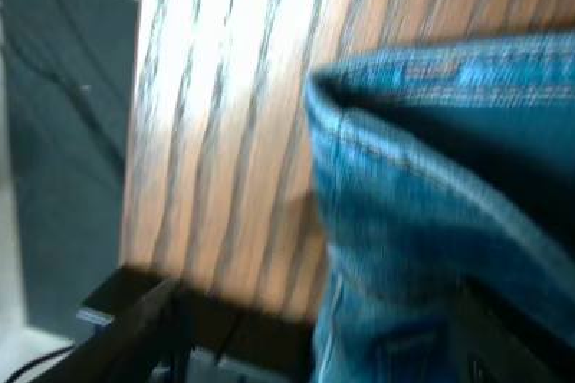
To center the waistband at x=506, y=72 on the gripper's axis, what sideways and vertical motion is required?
right 0.039 meters / up 0.042 meters

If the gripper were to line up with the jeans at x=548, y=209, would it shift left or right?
right

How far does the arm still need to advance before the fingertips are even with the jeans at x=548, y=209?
0.012 meters

